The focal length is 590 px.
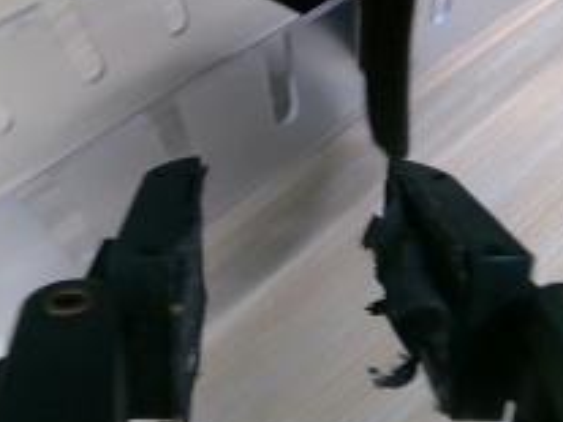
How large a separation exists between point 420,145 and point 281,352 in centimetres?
10.1

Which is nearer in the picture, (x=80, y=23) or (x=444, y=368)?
(x=444, y=368)

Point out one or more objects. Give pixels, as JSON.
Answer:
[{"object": "clear acrylic stand", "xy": [118, 112]}]

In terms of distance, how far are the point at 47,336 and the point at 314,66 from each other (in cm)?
14.8

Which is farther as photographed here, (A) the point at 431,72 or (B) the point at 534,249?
(A) the point at 431,72

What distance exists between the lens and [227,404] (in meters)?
0.187

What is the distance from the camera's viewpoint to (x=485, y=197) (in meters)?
0.225

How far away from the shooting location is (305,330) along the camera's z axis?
19.9 cm

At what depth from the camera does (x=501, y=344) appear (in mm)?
81

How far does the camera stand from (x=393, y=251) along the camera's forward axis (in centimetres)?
10.1

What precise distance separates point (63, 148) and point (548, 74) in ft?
0.672

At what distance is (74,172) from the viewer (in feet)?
0.493

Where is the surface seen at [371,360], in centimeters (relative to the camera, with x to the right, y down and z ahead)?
(2.8, 4.8, 19.3)

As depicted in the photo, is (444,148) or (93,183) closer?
(93,183)

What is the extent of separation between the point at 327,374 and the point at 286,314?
24 mm

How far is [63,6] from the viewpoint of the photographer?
0.189 m

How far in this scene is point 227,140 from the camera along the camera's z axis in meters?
0.190

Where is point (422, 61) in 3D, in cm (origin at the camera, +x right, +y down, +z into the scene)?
(6.0, -6.4, 25.1)
